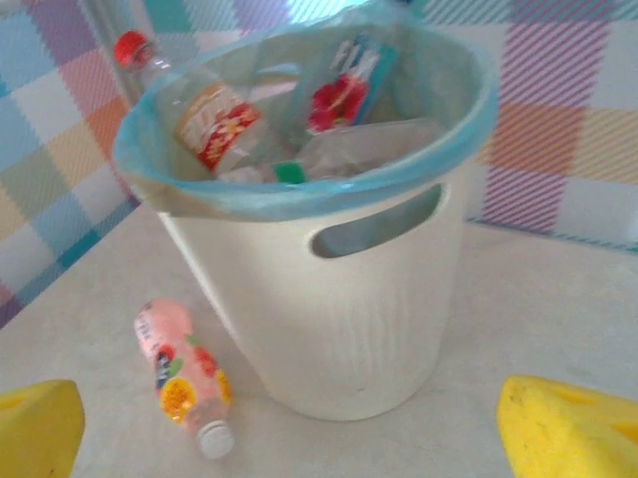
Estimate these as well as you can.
Ranking the tall cream-white cylindrical plastic bin seen at <338, 334> and the pink-labelled bottle seen at <191, 384> by depth, the farther comes out as the pink-labelled bottle.
Side to side, the width of the pink-labelled bottle seen at <191, 384> is about 64 millimetres.
